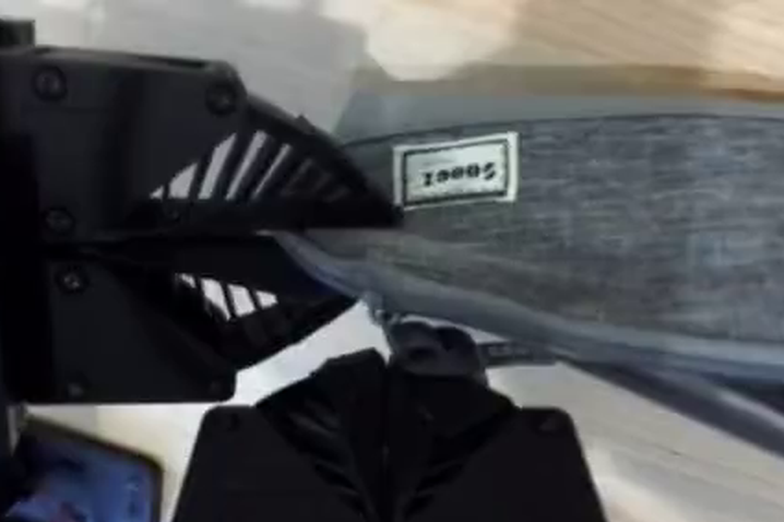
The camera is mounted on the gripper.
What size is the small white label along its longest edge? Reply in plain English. The maximum extent of the small white label is roughly 3.6 cm.
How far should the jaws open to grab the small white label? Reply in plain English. Measured across, the small white label comes to 1.9 cm.
